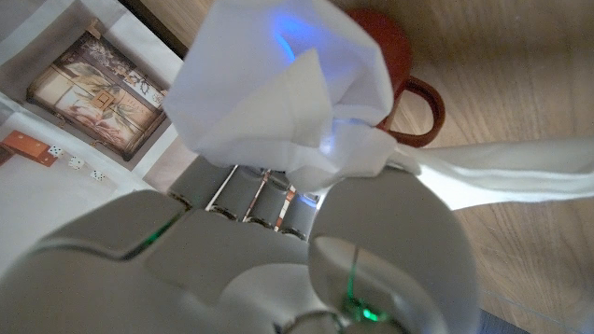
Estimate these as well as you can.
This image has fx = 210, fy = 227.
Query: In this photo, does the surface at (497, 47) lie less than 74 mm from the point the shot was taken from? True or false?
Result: False
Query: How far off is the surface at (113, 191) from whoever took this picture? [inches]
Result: Looks like 12.3 in.
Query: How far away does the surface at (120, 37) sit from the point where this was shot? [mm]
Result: 298 mm, roughly.
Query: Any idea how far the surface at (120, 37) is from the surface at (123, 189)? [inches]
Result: About 8.2 in apart.
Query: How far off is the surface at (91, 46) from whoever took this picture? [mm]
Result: It's about 283 mm away.
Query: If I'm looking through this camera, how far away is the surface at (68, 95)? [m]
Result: Maybe 0.277 m.
